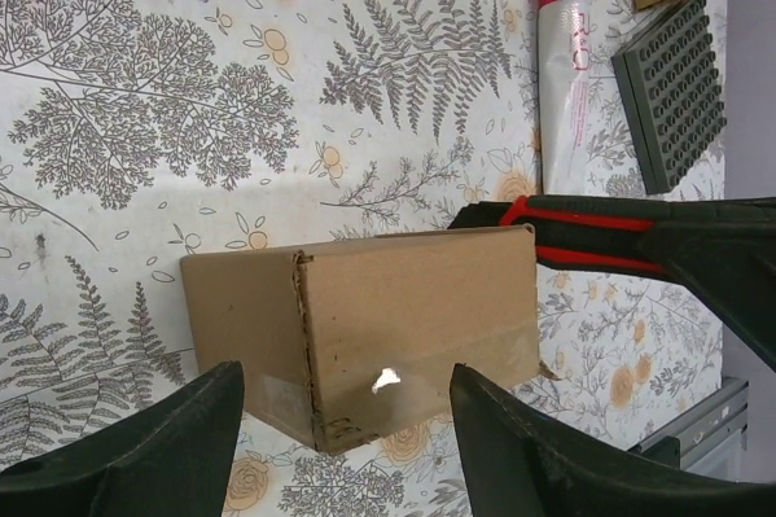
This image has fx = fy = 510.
(1) Determine if the end effector, advanced 2cm along its pointing direction, would still be short of the box at (349, 333). Reply YES or NO.
Solution: NO.
